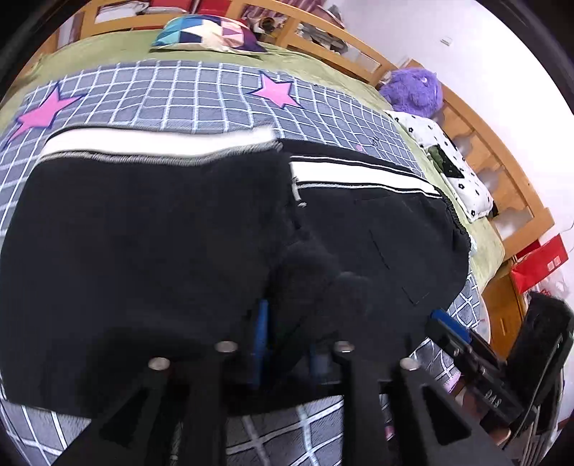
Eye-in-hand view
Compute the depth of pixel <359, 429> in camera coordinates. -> 40 mm
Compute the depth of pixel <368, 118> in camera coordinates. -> 504 mm
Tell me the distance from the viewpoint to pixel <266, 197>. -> 163 mm
